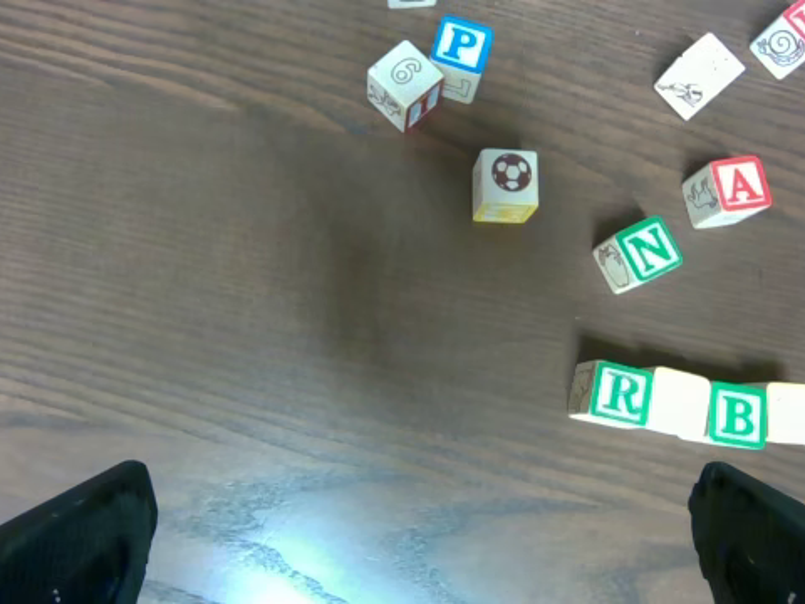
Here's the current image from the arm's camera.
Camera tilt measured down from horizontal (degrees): 79
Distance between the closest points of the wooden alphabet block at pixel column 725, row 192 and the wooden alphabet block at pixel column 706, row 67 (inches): 1.5
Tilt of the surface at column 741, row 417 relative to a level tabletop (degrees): 1
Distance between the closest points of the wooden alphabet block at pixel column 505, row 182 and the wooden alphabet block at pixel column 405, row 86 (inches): 1.6
